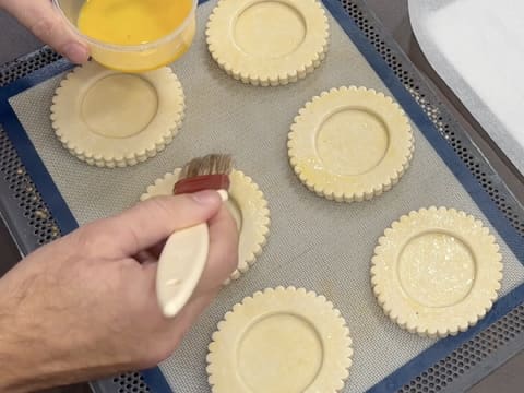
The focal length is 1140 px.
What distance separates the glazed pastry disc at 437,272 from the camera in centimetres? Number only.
84.0
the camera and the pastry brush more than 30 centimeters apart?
yes
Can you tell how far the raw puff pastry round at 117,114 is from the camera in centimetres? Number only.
90.4
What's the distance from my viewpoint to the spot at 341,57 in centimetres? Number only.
93.0
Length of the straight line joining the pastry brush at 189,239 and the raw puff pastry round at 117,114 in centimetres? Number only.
22.3
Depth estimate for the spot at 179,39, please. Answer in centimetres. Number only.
84.7
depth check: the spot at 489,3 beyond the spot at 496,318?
yes
